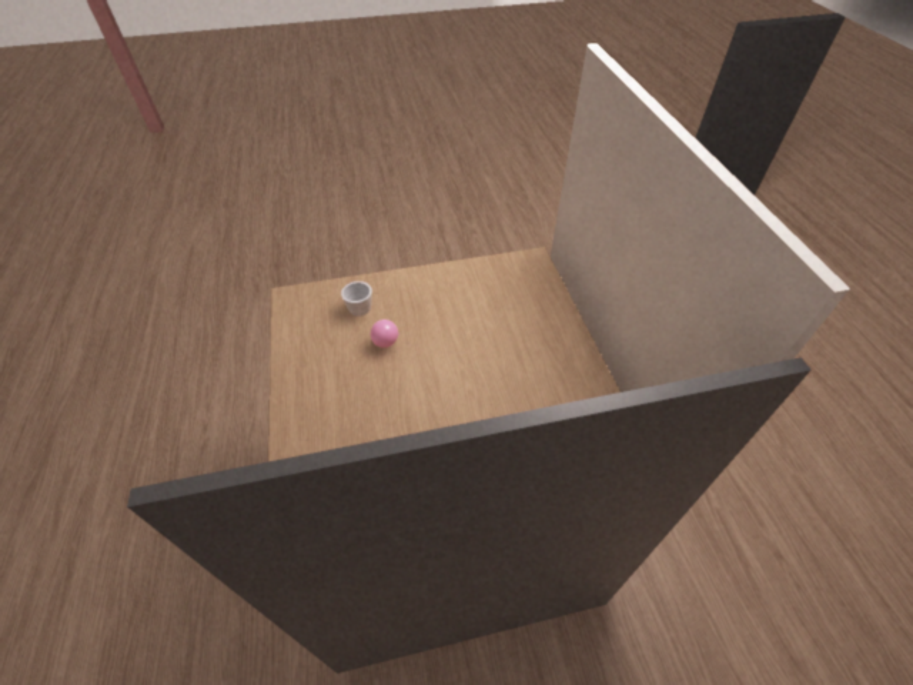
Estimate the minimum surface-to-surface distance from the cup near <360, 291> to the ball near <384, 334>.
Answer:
6.8 centimetres.
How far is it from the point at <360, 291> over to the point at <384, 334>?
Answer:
18.4 centimetres.
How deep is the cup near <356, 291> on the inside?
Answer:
5.5 centimetres.
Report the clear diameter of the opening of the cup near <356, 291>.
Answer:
6.4 centimetres.
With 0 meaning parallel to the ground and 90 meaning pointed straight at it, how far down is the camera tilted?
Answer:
50 deg.
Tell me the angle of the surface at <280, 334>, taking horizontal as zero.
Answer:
0 deg.
